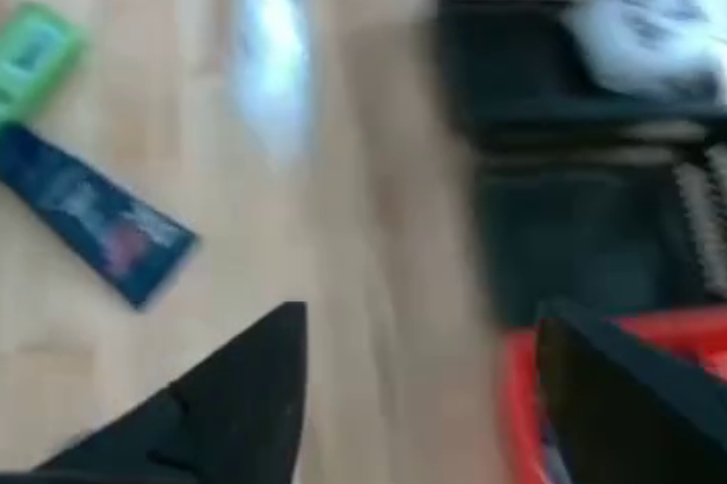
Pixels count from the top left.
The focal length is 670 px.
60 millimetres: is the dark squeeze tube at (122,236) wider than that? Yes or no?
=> No
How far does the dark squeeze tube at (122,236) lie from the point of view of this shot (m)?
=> Maybe 0.320 metres.
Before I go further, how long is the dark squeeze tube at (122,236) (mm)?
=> Around 101 millimetres, longest side.
